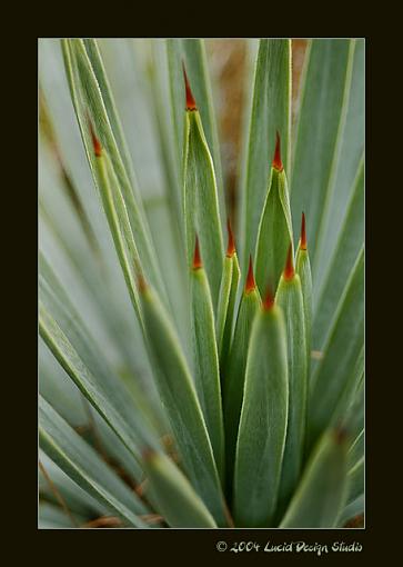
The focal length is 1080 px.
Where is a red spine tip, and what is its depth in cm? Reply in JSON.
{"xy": [189, 92], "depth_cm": 56.5}
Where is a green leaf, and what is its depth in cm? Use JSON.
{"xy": [107, 138], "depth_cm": 59.7}
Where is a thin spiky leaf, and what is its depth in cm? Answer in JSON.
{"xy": [182, 403], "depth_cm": 57.8}
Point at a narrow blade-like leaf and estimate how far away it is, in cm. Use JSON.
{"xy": [295, 380], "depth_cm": 60.1}
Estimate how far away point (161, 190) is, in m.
0.751
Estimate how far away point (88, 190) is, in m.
0.719
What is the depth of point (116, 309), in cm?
72.6
